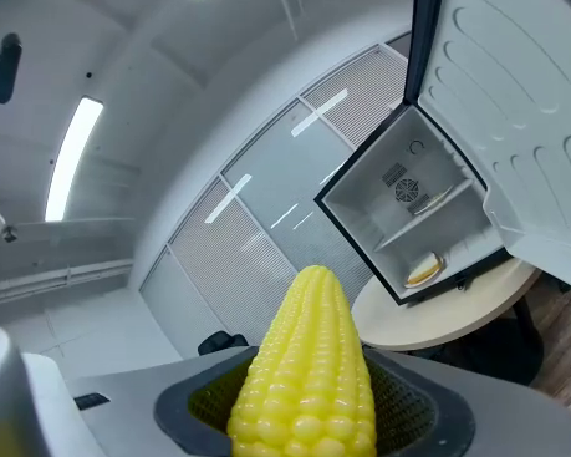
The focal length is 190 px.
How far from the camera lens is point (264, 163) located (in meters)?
1.81

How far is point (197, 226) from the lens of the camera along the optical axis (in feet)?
6.79

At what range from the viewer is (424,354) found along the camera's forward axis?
0.75 m

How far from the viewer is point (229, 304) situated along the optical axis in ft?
6.29

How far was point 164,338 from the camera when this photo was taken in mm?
2309

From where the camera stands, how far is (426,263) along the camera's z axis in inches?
18.83

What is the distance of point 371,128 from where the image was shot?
1478mm

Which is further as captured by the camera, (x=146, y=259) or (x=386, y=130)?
(x=146, y=259)

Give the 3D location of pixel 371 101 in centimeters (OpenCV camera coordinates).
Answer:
(73.2, -118.4, 147.7)

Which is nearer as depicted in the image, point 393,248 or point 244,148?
point 393,248

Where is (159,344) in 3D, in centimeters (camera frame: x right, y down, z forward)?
(-190.0, 159.2, 219.8)

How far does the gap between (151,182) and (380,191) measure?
2.82 m

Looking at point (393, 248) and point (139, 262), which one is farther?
point (139, 262)

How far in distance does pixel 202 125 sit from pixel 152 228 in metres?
1.46

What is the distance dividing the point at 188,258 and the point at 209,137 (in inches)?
54.65

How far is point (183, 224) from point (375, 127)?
2232 mm

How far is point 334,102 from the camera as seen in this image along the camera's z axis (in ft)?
5.23

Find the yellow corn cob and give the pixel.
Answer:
(302, 356)
